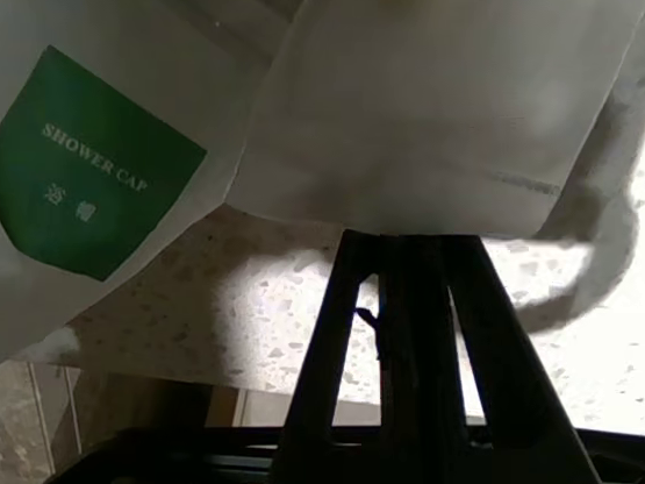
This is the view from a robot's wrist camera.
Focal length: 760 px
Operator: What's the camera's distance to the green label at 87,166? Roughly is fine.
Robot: Depth: 5 inches.
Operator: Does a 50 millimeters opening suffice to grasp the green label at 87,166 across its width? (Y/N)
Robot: Y
